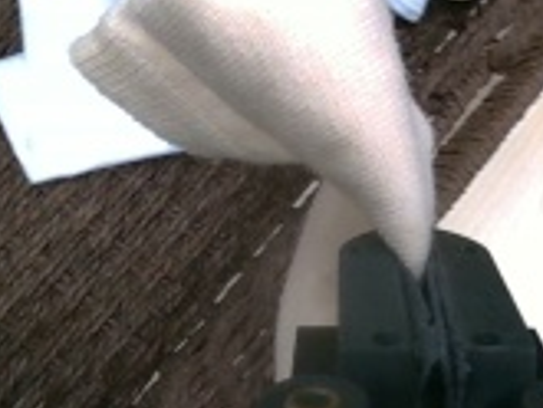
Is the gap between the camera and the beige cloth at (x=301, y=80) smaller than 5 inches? Yes.
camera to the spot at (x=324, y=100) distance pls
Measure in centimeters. It's roughly 9.5 centimeters from the lens.
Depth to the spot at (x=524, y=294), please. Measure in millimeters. I'd estimate 343 millimeters.
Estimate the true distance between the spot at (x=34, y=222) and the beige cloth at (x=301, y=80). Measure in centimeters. Somewhere around 22.1 centimeters.
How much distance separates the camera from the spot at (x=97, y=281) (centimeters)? That's 29.5 centimeters.
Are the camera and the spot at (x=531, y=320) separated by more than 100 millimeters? Yes.
